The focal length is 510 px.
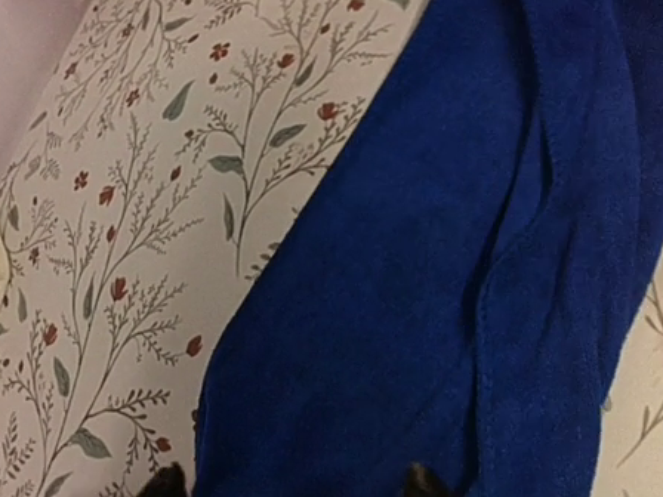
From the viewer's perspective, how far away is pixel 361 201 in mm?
232

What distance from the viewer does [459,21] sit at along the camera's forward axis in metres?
0.23

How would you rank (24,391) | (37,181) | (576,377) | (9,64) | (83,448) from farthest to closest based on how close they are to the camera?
(9,64) > (37,181) > (24,391) > (83,448) > (576,377)

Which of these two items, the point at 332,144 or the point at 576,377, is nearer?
the point at 576,377

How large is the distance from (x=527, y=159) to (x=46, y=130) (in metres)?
0.39

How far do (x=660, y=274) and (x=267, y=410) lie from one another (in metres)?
0.17

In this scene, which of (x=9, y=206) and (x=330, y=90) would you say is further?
(x=9, y=206)

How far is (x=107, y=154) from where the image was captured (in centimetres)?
34.0

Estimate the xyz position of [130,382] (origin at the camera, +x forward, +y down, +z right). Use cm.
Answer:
(26.7, 7.7, -11.4)

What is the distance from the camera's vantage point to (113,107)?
35.6cm

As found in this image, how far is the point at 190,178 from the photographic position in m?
0.29

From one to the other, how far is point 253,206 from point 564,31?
18.1 cm

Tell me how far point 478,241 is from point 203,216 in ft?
0.51

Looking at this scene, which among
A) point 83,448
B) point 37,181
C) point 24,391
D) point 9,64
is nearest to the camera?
point 83,448

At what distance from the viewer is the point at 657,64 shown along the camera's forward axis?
18.7 cm

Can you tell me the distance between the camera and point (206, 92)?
12.33 inches

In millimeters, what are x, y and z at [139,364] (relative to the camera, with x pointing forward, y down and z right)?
(268, 67, -108)

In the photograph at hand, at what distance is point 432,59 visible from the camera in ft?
0.77

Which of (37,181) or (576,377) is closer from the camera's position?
(576,377)

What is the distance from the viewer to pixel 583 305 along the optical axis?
177 mm

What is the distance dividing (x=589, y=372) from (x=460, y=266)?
6.7cm

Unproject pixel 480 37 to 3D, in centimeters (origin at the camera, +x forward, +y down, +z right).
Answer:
(22.8, -10.3, 7.5)

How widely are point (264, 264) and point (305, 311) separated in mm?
43
